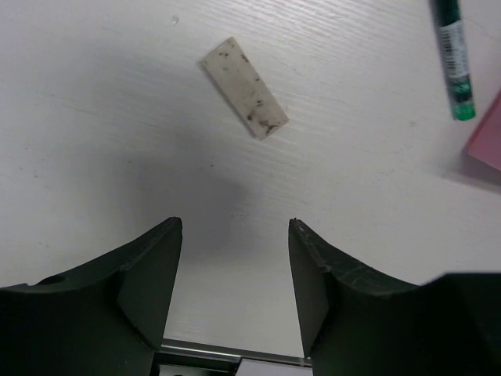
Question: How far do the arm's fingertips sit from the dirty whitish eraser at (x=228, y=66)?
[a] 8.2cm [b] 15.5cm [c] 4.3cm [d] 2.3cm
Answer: a

